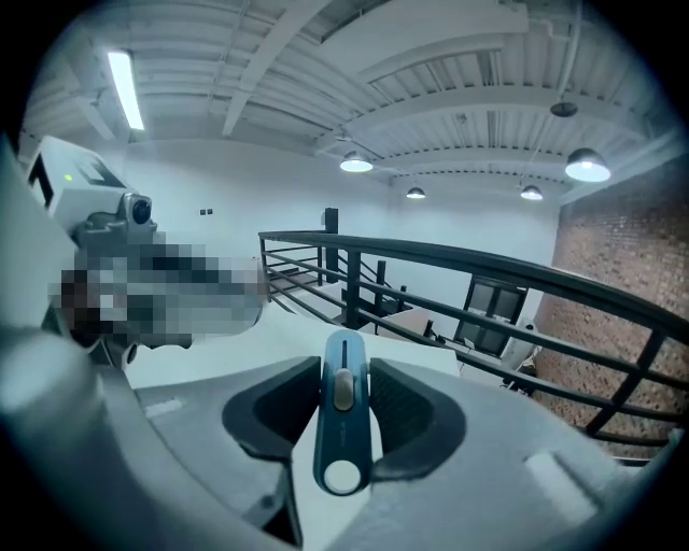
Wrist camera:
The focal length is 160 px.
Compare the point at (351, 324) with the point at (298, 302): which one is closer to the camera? The point at (351, 324)
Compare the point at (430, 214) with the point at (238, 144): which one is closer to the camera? The point at (238, 144)
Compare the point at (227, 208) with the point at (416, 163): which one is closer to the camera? The point at (227, 208)
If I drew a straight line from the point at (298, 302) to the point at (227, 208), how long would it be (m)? About 2.4 meters
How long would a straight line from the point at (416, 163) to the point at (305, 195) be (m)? About 2.9 meters
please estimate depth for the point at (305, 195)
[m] About 3.4 meters
